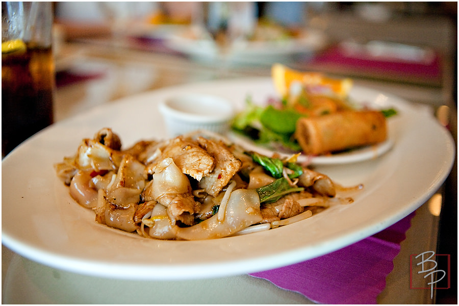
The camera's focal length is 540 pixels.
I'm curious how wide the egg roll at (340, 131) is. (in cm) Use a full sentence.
The estimated width of the egg roll at (340, 131) is 3.2 centimeters.

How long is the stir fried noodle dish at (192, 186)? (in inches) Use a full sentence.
Physically, the stir fried noodle dish at (192, 186) is about 7.3 inches in length.

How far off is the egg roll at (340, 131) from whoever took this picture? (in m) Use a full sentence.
From the lens, the egg roll at (340, 131) is about 0.452 meters away.

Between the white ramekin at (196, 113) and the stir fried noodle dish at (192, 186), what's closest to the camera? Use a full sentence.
Of the white ramekin at (196, 113) and the stir fried noodle dish at (192, 186), the shallower in depth is the stir fried noodle dish.

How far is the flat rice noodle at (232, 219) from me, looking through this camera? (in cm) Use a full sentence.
The flat rice noodle at (232, 219) appears at a camera distance of 32.3 centimeters.

